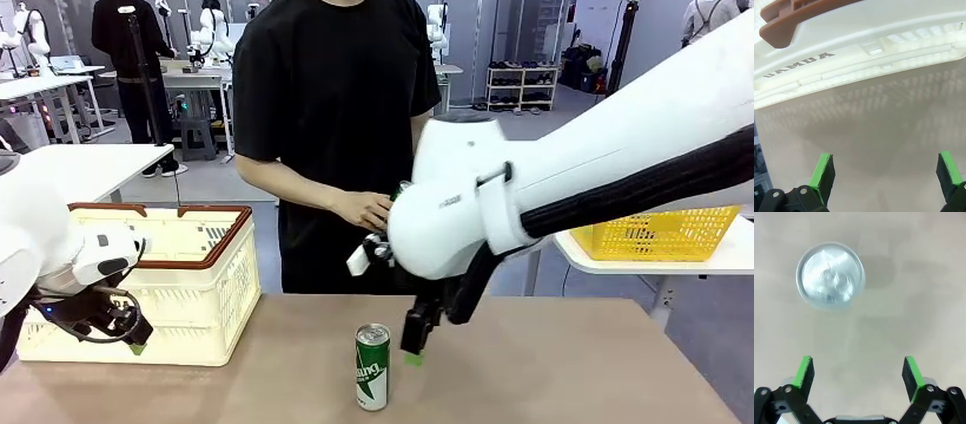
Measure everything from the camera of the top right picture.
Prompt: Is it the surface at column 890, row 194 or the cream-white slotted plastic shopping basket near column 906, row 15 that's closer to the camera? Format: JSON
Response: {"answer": "cream-white slotted plastic shopping basket near column 906, row 15"}

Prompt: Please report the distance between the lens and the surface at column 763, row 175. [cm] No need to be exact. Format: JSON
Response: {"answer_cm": 122}

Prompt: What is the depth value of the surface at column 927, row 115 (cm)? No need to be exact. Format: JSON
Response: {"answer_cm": 24}

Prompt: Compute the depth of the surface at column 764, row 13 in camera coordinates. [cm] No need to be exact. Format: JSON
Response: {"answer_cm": 7}

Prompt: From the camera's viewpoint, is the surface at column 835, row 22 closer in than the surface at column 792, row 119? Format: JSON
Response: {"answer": true}

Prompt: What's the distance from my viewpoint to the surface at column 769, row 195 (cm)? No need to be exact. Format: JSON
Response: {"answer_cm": 9}

